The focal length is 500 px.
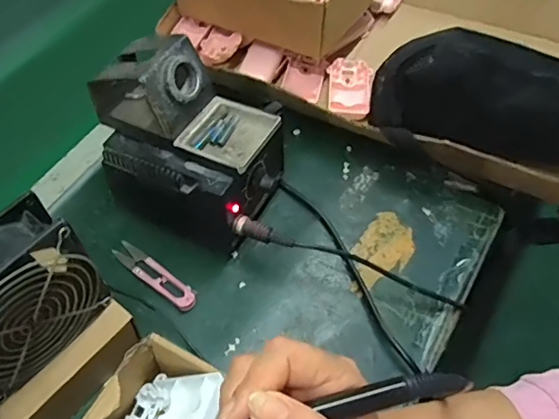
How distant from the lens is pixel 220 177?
429mm

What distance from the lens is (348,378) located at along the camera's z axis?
0.250m

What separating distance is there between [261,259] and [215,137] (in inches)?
5.13

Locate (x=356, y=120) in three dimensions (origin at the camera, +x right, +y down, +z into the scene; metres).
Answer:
(0.085, -0.100, 0.599)

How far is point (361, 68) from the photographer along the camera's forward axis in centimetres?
64.5

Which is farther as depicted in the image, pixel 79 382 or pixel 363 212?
pixel 363 212

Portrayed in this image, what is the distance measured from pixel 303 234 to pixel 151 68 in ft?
0.732

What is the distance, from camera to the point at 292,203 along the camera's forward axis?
534 millimetres

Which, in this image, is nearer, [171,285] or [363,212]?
[171,285]

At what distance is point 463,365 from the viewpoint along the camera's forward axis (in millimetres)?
1350

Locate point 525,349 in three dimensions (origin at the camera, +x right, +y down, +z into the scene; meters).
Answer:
(0.595, 0.347, 1.311)

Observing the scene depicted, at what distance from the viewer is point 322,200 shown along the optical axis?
53.5cm

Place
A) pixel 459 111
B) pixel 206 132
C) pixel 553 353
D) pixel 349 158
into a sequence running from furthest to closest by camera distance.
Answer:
pixel 553 353, pixel 349 158, pixel 459 111, pixel 206 132

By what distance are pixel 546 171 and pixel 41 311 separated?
0.475 metres

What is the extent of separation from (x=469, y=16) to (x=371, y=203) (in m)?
0.328

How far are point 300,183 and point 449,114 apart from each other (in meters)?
0.155

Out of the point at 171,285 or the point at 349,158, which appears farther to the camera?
the point at 349,158

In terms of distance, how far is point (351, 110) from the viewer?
60.5 cm

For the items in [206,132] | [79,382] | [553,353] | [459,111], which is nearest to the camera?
[79,382]

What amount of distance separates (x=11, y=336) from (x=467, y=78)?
0.442 meters

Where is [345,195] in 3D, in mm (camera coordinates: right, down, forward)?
(67, -13, 544)

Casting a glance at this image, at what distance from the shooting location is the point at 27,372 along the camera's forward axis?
1.159 feet

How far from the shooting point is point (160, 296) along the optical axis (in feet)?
1.497
